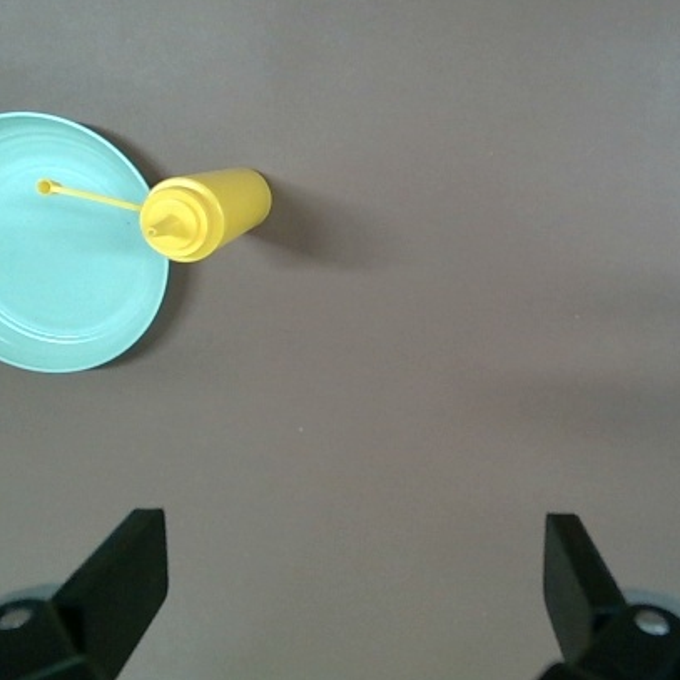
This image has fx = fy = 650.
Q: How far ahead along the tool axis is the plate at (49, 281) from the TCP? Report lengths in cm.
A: 35.0 centimetres.
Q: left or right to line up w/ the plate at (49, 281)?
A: Left.
